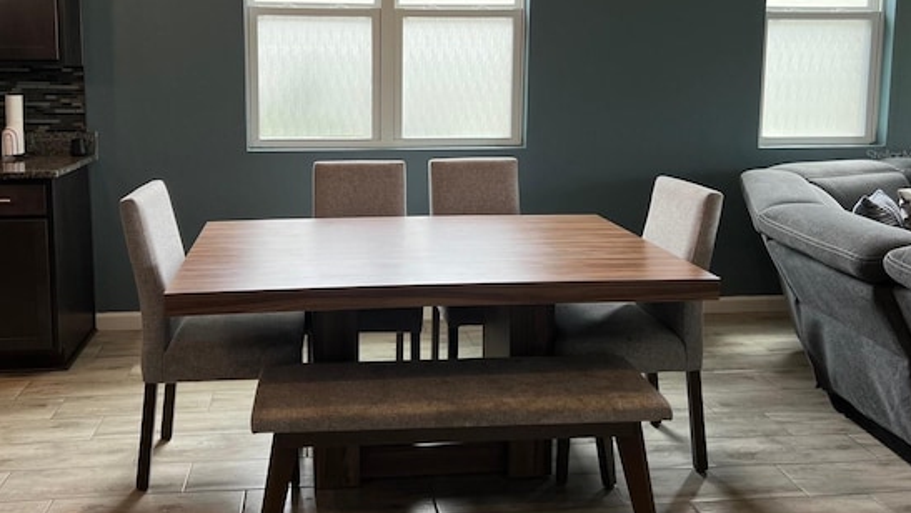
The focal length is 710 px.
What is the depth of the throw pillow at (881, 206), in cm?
275.3
